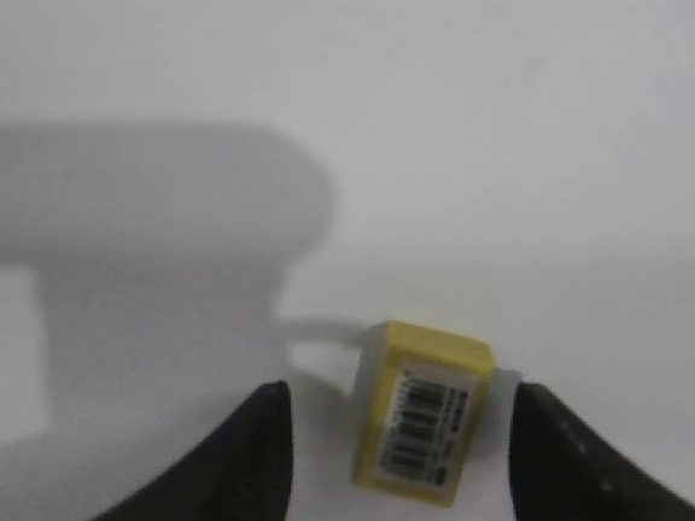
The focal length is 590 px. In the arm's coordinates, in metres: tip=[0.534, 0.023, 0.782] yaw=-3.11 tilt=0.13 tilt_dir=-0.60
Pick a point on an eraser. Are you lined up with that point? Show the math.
Eraser: pixel (424, 411)
Spot straight below the gripper: (397, 423)
Gap right in the picture ≈ 0.005 m
Gap up in the picture ≈ 0.007 m
Picture right, in the arm's axes = (cos(yaw), sin(yaw)) = (cos(-3.11), sin(-3.11)) = (-1.000, -0.032)
Picture up, in the arm's axes = (-sin(yaw), cos(yaw)) = (0.032, -1.000)
Move = gap right × picture right + gap up × picture up = 0.005 × (-1.000, -0.032) + 0.007 × (0.032, -1.000) = (-0.005, -0.007) m
Target = tip + move = (0.534, 0.023) + (-0.005, -0.007) = (0.529, 0.016) m
Length of the move = √((-0.005)² + (-0.007)²) = 0.009 m
Lined up (within 0.02 m)? 0.009 < 0.02, so yes
